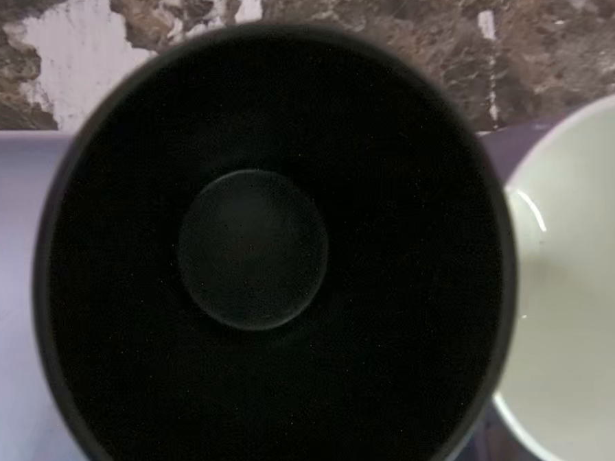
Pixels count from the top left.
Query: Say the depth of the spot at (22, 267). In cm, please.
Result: approximately 16.5 centimetres
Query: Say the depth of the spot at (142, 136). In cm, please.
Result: approximately 9.1 centimetres
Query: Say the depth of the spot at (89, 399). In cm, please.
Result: approximately 7.8 centimetres
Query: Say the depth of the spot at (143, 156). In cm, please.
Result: approximately 9.8 centimetres
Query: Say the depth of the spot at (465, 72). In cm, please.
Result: approximately 20.0 centimetres
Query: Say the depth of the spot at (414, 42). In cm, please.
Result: approximately 19.5 centimetres
